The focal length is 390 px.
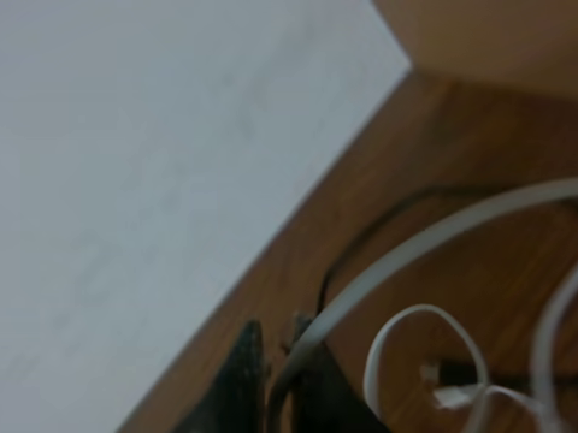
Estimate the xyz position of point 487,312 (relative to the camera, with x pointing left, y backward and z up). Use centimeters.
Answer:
(-13.9, -28.1, -6.7)

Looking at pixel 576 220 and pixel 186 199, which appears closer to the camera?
pixel 576 220

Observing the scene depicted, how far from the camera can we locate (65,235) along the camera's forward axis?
34.3 cm

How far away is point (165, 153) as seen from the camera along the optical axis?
356 millimetres

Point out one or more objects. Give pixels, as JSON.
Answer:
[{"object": "white cable", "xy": [452, 235]}]

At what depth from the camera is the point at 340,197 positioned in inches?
16.68

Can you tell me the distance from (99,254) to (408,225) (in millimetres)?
290

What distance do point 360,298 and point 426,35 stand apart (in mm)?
253

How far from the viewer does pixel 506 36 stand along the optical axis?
1.005 ft

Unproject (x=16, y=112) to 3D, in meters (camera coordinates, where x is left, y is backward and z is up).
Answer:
(0.211, -0.288, 0.081)

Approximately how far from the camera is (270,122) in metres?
0.392

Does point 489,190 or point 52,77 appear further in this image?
point 489,190

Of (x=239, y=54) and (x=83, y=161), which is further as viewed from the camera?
(x=239, y=54)

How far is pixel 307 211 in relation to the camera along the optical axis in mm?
444

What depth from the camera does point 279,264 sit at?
1.417 feet

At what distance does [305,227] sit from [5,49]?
30.7 cm

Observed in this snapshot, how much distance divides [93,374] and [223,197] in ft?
0.805

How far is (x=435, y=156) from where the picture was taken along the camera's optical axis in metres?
0.372
